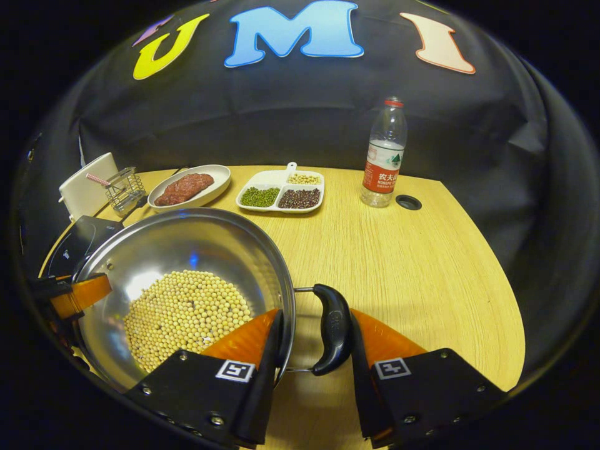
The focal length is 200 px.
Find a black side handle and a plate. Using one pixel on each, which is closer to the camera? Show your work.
Black side handle: pixel (335, 322), depth: about 11.4 cm
Plate: pixel (271, 179), depth: about 41.8 cm
Compare the depths: 11.4 < 41.8
Closer to the camera: black side handle
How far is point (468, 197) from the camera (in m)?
0.451
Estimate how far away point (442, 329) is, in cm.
16.5
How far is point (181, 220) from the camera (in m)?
0.212
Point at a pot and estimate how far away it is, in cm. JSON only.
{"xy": [207, 239], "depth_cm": 22.0}
